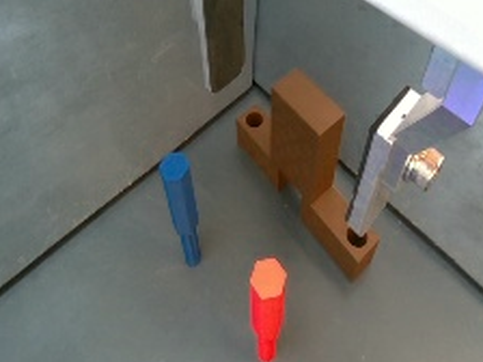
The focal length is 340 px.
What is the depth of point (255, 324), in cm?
23.6
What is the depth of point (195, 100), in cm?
39.7
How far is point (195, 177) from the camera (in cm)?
37.8
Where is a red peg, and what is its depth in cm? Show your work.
Location: (268, 279)
Opposite edges: (251, 311), (283, 311)
Size in pixels = 283 − 251 = 32 px
Real size ≈ 2.1 cm
Depth = focal length × real size ÷ size in pixels = 340 × 2.1 ÷ 32 = 22.3 cm
